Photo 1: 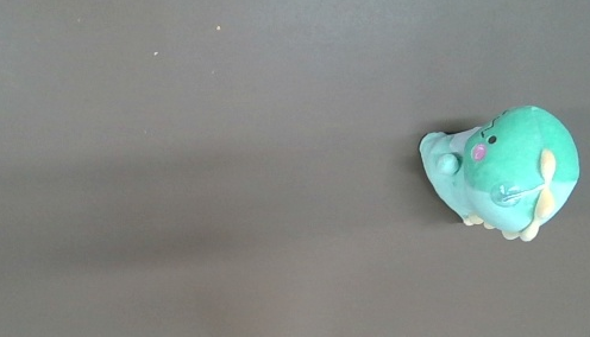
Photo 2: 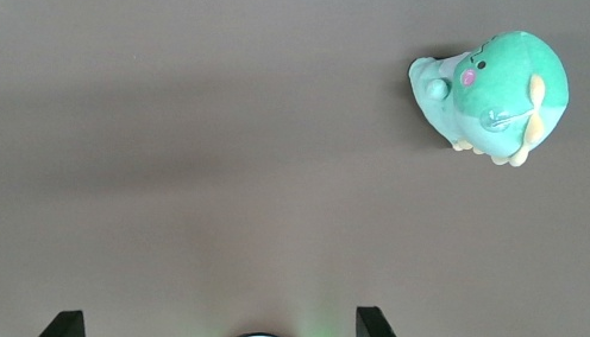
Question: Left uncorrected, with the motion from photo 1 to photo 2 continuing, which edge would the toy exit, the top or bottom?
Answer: top

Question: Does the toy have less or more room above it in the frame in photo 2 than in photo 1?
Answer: less

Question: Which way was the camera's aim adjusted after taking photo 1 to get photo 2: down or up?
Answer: down

